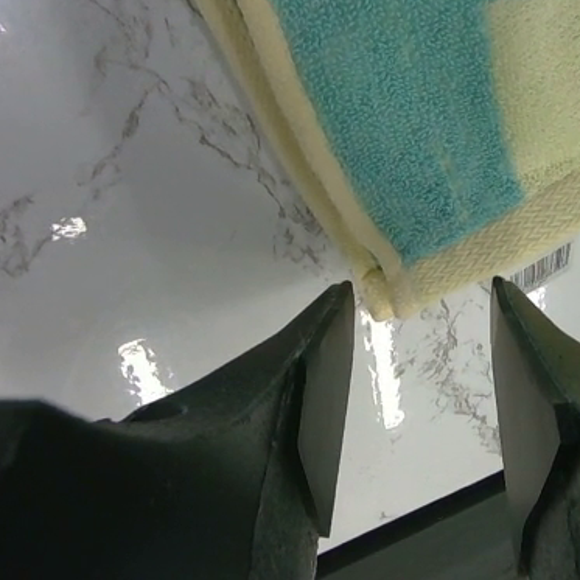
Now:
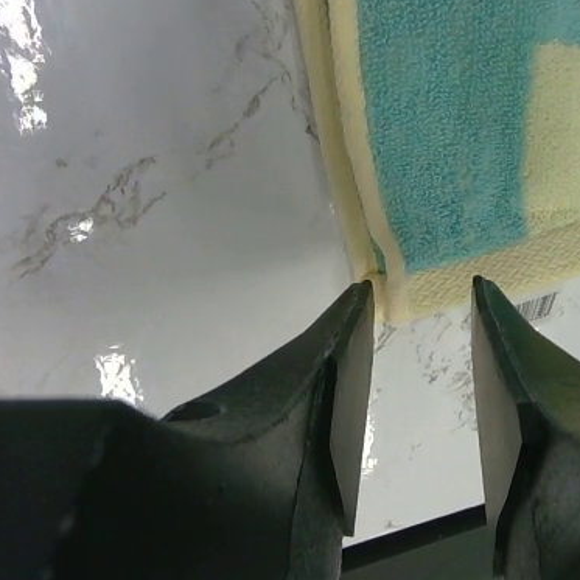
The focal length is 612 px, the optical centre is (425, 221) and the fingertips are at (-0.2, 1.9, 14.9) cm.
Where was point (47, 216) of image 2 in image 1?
out of view
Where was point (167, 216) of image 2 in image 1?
[62, 256]
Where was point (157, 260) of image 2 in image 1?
[64, 303]
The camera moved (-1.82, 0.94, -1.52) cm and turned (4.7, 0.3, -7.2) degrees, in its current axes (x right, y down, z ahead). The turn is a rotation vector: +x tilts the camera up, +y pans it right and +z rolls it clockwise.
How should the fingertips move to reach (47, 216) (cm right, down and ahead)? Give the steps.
Match in image 1: out of view, so can't triangulate
Depth by eye: about 13.2 cm
Right of the camera = (x - centre x) * depth / focal length = (47 - 425) * 13.2 / 612 = -8.2 cm
Down from the camera = (y - centre y) * depth / focal length = (216 - 221) * 13.2 / 612 = -0.1 cm
Offset = (right, down, depth) - fingertips = (-8.2, -0.1, 13.2) - (-0.2, 1.9, 14.9) = (-8.0, -2.0, -1.7) cm
Between the fingers? no
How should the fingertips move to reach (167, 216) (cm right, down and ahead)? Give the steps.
Match in image 1: (62, 256)
Lens distortion: small
Without the rotation = (62, 256) rotated by (-4.7, -0.3, 7.2) degrees = (51, 260)
Parallax in x = 51 - 167 = -116 px
Pixels from centre = 51 - 425 = -374 px
Depth = (focal length * move right - pixels from centre * move ahead) / parallax = (612 * (-1.82) - (-374) * (-1.52)) / (-116) = (-1113.84 - 568.48) / (-116) = -1682.32 / (-116) = 14.5 cm
Right of the camera = (x - centre x) * depth / focal length = (167 - 425) * 14.5 / 612 = -6.1 cm
Down from the camera = (y - centre y) * depth / focal length = (216 - 221) * 14.5 / 612 = -0.1 cm
Offset = (right, down, depth) - fingertips = (-6.1, -0.1, 14.5) - (-0.2, 1.9, 14.9) = (-5.9, -2.0, -0.4) cm
Between the fingers? no
